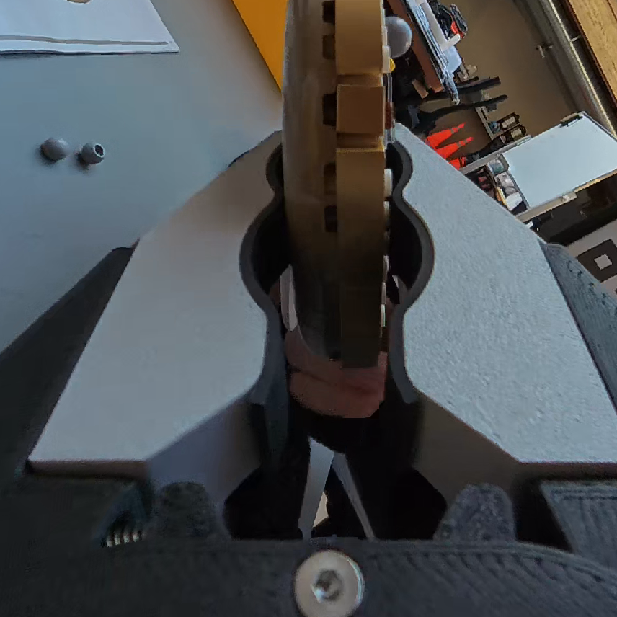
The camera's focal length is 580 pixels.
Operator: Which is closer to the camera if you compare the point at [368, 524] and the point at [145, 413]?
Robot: the point at [145, 413]
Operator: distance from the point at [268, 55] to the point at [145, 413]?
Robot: approximately 56.0 centimetres
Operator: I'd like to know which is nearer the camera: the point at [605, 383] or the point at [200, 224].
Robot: the point at [605, 383]
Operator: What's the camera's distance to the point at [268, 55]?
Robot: approximately 56.2 centimetres
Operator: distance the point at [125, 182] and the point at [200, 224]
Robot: approximately 20.7 centimetres
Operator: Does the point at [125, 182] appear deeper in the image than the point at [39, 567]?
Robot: yes
